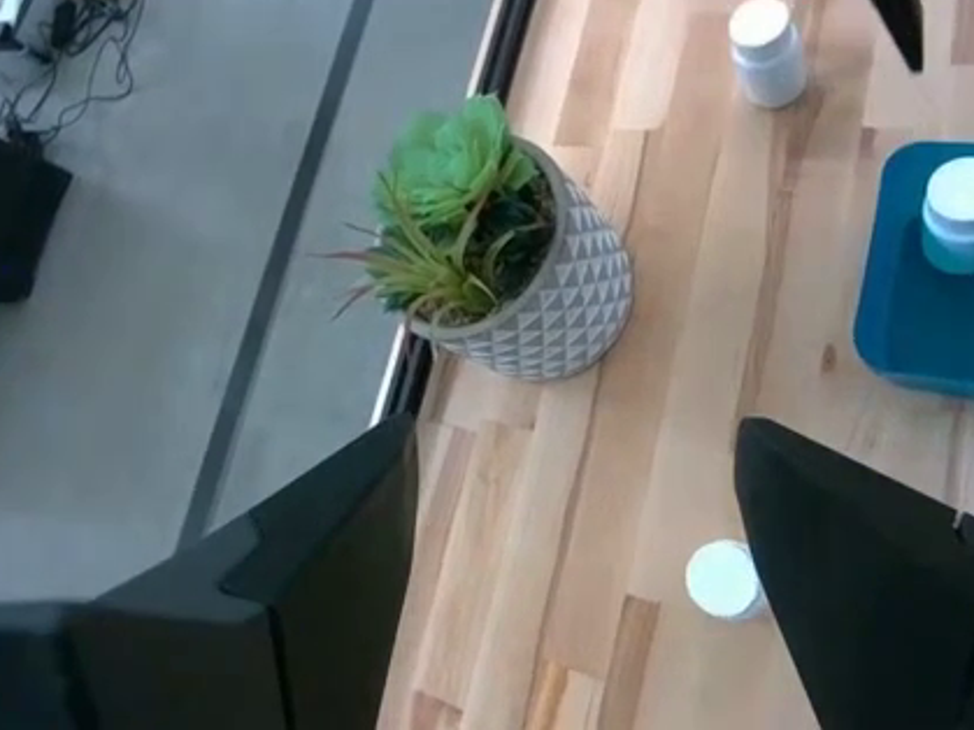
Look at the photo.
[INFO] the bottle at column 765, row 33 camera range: 18.0 inches
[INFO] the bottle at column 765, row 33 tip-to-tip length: 2.9 inches
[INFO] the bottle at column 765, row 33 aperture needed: 1.6 inches
